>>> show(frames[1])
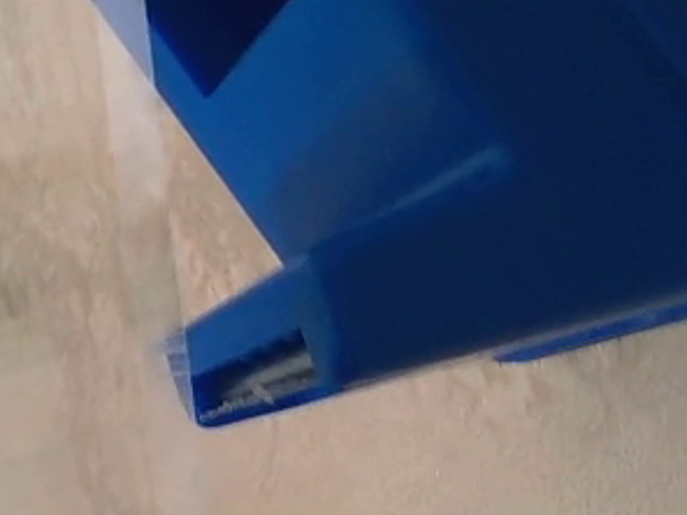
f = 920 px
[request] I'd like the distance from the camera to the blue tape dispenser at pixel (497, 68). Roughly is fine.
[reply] about 10 cm
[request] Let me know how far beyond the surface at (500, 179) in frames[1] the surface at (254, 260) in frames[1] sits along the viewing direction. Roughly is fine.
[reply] about 14 cm
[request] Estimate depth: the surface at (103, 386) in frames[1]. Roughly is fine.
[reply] about 37 cm
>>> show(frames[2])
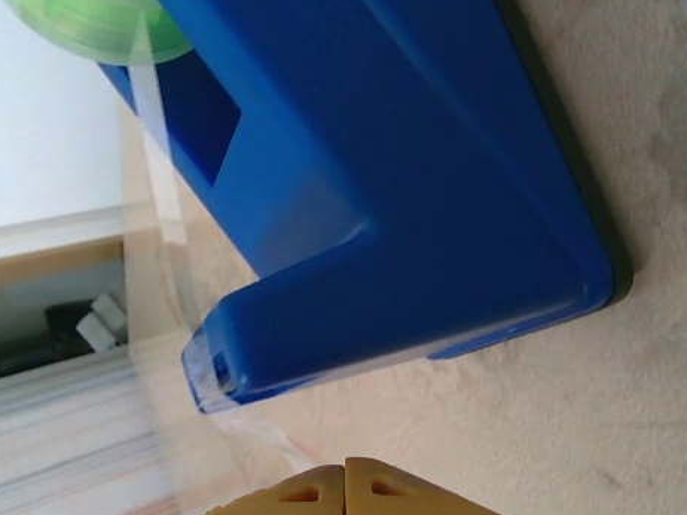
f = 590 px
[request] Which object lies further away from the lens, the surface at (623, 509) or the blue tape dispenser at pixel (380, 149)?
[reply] the surface at (623, 509)
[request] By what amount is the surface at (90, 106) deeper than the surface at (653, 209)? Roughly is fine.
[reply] about 50 cm
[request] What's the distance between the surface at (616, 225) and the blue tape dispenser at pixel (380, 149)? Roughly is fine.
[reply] about 4 cm
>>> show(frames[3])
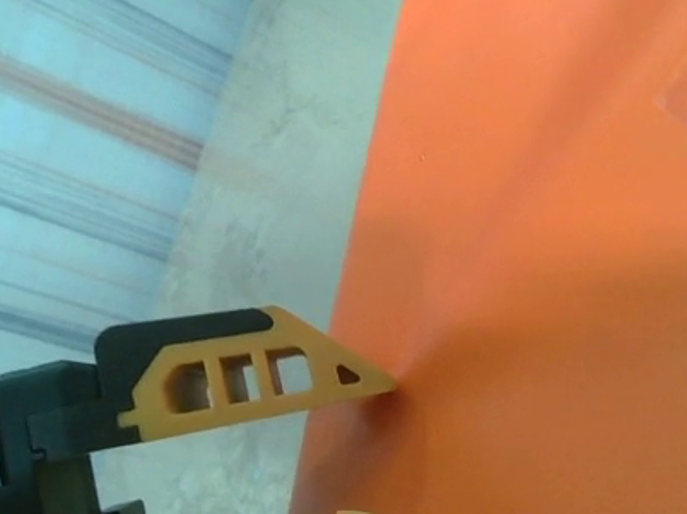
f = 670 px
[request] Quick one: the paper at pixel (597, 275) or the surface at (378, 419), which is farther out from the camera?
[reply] the surface at (378, 419)
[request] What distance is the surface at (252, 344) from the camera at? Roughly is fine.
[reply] about 15 cm
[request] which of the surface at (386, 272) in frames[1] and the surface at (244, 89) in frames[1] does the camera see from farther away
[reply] the surface at (244, 89) in frames[1]
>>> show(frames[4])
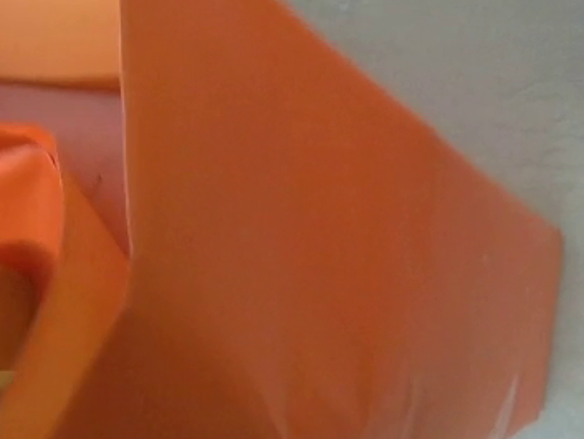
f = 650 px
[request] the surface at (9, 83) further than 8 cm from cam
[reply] yes
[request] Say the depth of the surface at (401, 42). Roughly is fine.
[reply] about 27 cm
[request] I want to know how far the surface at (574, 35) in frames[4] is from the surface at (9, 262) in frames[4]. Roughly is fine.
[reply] about 20 cm
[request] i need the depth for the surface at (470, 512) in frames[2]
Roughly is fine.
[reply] about 7 cm
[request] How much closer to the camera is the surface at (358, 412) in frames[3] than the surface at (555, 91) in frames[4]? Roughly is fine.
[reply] 5 cm
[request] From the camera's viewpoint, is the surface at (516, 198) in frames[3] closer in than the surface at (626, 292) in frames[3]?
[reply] no
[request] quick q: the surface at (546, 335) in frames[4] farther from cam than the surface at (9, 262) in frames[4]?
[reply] yes
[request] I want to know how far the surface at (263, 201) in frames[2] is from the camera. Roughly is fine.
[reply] about 10 cm
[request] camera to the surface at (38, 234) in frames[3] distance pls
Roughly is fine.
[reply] about 67 cm
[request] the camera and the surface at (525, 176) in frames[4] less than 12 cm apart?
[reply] no
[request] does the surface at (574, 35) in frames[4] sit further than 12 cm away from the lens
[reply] yes
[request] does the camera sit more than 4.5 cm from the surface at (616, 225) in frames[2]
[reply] yes
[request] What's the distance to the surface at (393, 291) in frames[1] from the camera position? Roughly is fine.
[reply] about 9 cm
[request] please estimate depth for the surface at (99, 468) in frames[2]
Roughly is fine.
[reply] about 88 cm
